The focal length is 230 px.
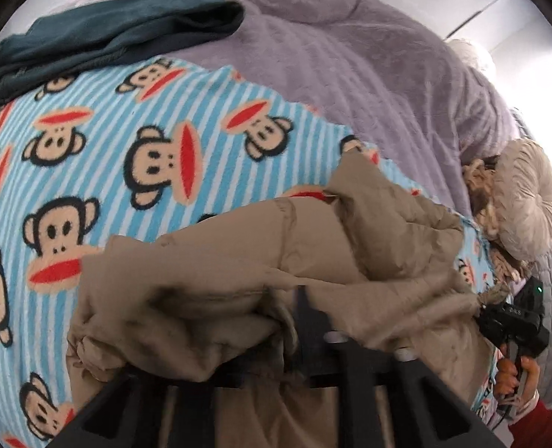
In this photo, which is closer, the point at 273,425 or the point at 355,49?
the point at 273,425

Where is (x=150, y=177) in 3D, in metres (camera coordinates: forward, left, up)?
(0.166, 0.102, 0.039)

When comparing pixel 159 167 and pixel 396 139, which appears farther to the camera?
pixel 396 139

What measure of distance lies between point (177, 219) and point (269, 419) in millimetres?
159

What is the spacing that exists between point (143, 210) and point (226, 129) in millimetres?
113

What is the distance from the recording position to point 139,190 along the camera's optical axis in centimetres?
15.9

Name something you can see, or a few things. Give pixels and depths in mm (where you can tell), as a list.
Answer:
- folded dark teal garment (99, 36)
- blue striped monkey-print blanket (88, 137): 149 mm
- lilac quilt (349, 73): 393 mm
- tan padded jacket (274, 248): 162 mm
- round cream cushion (523, 203)

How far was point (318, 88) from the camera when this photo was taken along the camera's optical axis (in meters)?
0.319

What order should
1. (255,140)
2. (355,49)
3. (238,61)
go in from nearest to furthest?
1. (255,140)
2. (238,61)
3. (355,49)

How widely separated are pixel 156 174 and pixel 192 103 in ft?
0.293

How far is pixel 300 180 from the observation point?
0.238 m

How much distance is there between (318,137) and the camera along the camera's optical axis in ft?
0.893

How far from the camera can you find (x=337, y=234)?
7.31 inches

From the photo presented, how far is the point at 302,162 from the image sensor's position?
246 mm

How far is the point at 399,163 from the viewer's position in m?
0.356

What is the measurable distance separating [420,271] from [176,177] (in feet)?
0.855

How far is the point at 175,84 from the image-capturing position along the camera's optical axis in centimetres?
19.9

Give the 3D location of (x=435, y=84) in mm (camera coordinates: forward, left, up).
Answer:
(409, -415, 372)
